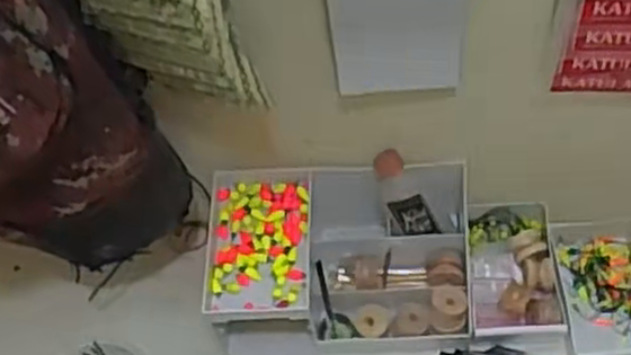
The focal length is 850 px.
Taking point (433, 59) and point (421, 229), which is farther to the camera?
point (421, 229)

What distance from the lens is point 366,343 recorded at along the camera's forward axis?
2.565 ft

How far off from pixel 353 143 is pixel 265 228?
109mm

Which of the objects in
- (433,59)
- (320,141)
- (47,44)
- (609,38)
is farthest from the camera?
(320,141)

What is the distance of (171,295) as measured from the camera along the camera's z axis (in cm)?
83.4

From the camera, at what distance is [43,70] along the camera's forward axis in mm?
552

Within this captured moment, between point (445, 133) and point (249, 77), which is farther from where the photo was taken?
point (445, 133)

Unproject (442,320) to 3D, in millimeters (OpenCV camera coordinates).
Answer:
(114, 129, 752)

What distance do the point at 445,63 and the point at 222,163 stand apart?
0.218 meters

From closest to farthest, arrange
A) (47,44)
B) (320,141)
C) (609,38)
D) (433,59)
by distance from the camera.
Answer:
(47,44) < (609,38) < (433,59) < (320,141)

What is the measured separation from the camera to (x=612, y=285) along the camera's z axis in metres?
0.781

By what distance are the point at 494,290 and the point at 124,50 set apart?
15.09 inches

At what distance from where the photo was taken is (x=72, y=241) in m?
0.700

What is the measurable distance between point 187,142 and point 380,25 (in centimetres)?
21.0

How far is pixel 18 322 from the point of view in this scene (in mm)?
823

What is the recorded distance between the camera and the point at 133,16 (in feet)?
1.875

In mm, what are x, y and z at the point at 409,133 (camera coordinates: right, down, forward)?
(83, -38, 747)

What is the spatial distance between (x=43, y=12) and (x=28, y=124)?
79mm

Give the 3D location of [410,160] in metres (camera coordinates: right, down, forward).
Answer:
(0.086, -0.015, 0.763)

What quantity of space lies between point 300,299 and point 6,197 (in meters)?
0.241

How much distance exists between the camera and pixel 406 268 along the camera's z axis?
0.806m

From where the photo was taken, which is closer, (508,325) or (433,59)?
(433,59)

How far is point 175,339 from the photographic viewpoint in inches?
31.69
